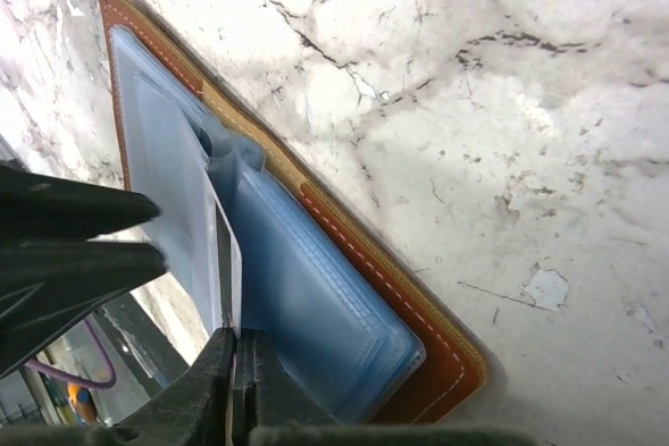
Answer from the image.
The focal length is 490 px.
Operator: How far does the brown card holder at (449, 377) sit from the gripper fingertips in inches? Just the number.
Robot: 2.6
